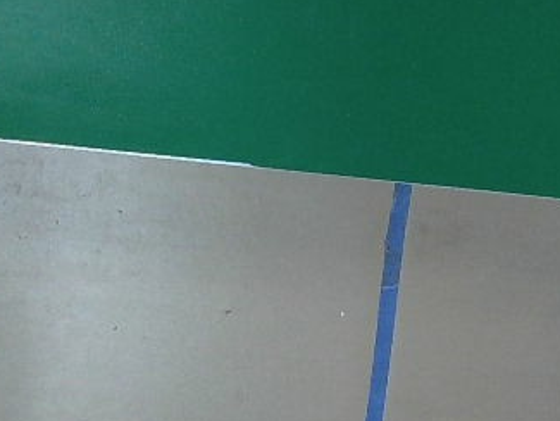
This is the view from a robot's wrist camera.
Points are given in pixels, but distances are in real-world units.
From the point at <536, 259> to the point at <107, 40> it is 0.27 m.
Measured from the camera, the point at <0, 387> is 0.50 m away.
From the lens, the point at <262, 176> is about 0.46 m away.
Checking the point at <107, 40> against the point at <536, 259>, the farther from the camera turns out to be the point at <536, 259>.
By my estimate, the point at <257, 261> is 0.47 m from the camera.
